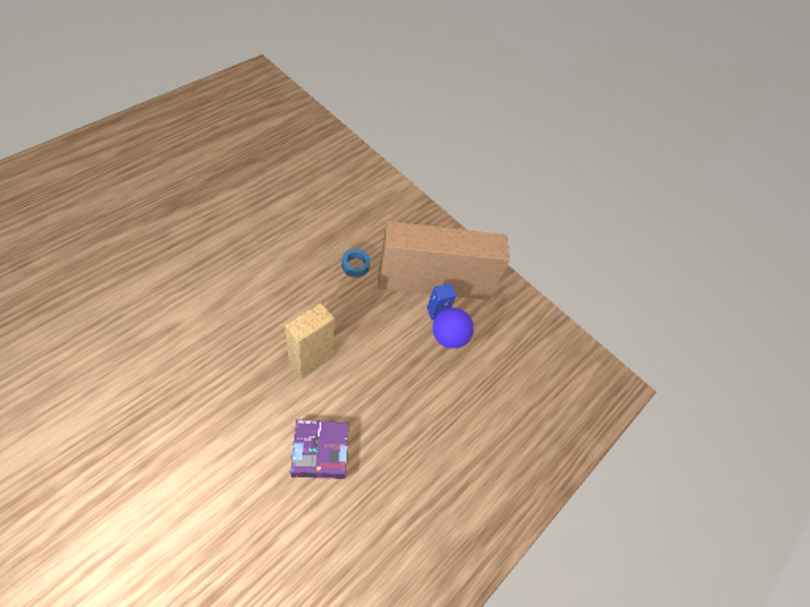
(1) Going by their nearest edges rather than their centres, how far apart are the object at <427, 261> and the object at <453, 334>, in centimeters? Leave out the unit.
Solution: 4.9
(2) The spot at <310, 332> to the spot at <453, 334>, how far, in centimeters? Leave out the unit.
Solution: 23.1
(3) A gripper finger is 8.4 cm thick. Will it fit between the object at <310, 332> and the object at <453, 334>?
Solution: yes
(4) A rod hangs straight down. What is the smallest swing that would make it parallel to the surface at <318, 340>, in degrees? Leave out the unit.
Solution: 0
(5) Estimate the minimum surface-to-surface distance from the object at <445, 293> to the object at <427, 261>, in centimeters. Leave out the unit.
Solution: 1.9
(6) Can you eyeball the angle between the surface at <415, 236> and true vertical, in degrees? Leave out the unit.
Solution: 90
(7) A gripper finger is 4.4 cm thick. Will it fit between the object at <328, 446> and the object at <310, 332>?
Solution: yes
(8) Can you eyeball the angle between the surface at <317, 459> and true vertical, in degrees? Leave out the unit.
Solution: 90
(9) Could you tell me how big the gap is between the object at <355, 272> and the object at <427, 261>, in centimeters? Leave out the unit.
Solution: 1.7
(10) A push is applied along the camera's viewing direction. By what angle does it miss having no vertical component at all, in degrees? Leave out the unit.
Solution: 58
